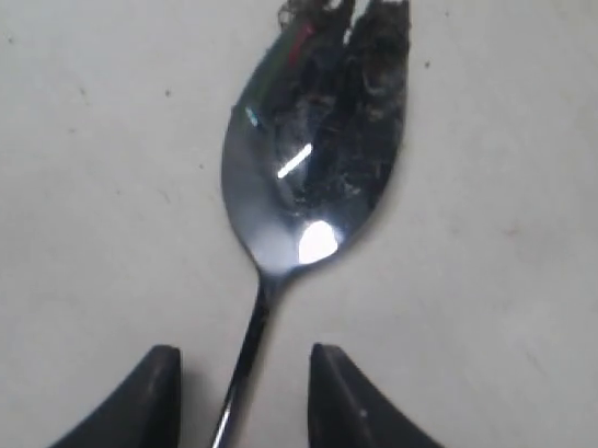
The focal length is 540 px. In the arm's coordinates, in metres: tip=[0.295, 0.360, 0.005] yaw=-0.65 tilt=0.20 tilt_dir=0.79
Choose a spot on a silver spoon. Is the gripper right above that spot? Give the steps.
Silver spoon: at (313, 136)
Going straight down, the gripper lands at: (245, 364)
Gap right in the picture ≈ 0.014 m
Gap up in the picture ≈ 0.054 m
Picture right, in the arm's axes = (cos(yaw), sin(yaw)) = (cos(-0.65), sin(-0.65)) = (0.796, -0.605)
Picture up, in the arm's axes = (-sin(yaw), cos(yaw)) = (0.605, 0.796)
Move = gap right × picture right + gap up × picture up = 0.014 × (0.796, -0.605) + 0.054 × (0.605, 0.796) = (0.044, 0.035) m
Target = tip + move = (0.295, 0.360) + (0.044, 0.035) = (0.339, 0.395) m
Distance to move = √(0.044² + 0.035²) = 0.056 m
Lined up (within 0.02 m)? 0.056 ≥ 0.02, so no
